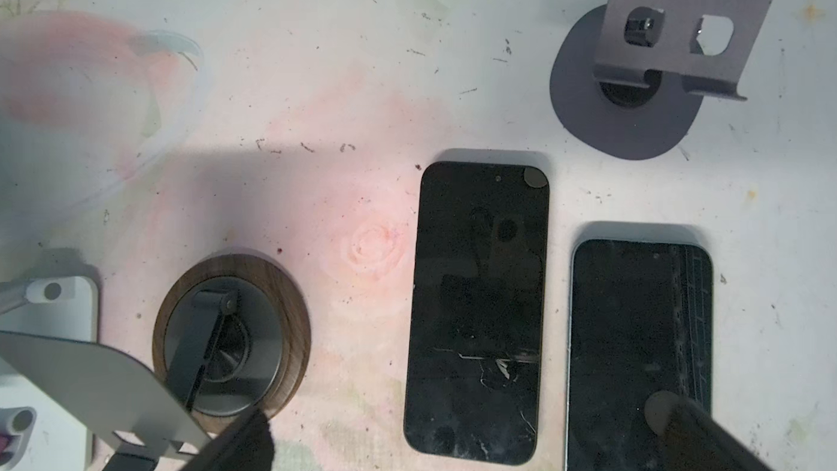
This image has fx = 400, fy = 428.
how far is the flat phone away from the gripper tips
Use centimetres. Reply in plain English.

I estimate 12.8 centimetres.

